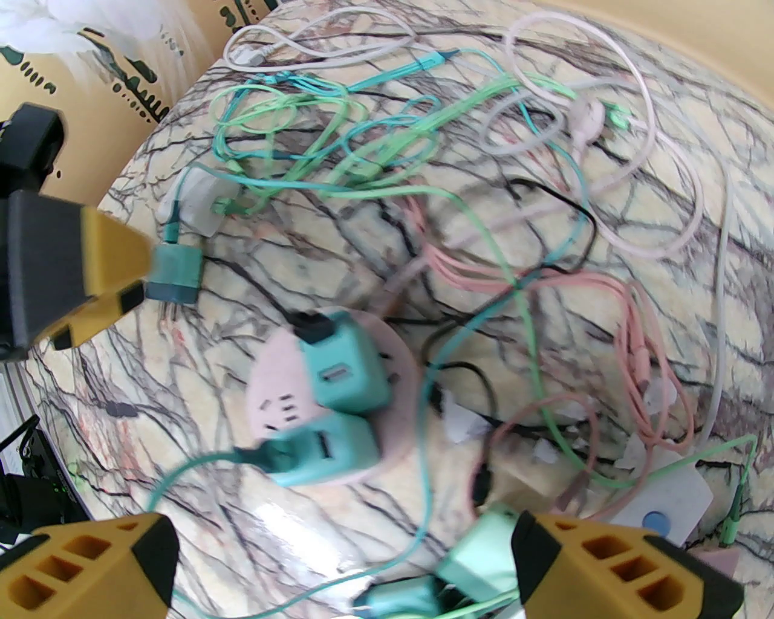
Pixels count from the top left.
If I wanted my jaws lined up with the pink adapter seen at [280, 401], how far would I slide sideways? Left 4.0 cm
What's the forward offset of the pink adapter seen at [280, 401] from the fingertips along the tool axis? 11.9 cm
